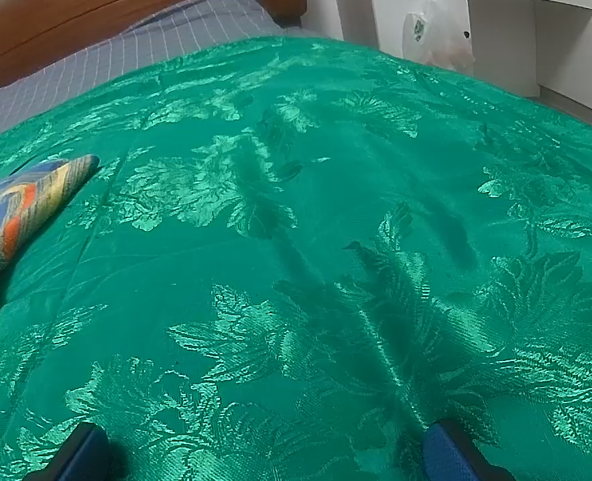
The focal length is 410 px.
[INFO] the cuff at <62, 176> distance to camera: 26 cm.
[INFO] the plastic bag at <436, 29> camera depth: 135 cm.
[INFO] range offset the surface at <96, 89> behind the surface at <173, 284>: 68 cm.
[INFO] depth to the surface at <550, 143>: 20 cm.
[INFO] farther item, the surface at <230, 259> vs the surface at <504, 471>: The surface at <230, 259>.
